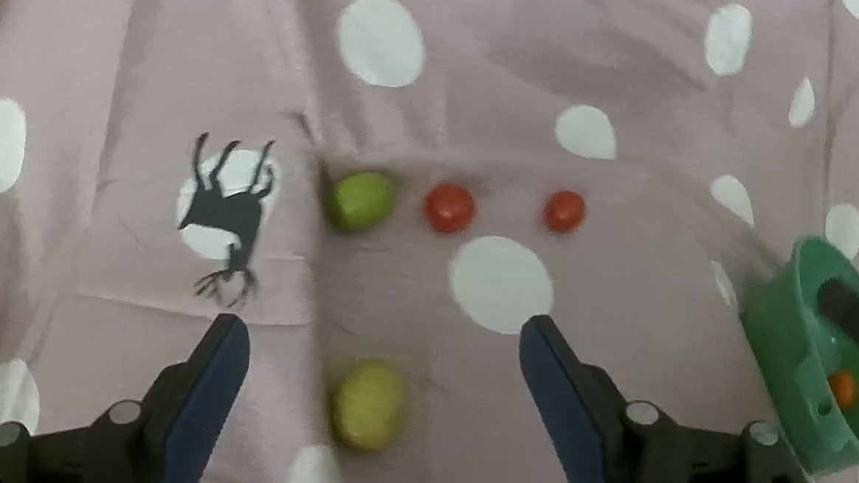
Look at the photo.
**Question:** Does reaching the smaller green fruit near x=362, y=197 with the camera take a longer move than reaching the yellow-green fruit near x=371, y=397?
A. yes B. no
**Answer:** A. yes

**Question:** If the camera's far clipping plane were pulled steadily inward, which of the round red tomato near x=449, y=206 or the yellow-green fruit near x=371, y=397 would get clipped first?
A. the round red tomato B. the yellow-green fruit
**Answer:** A. the round red tomato

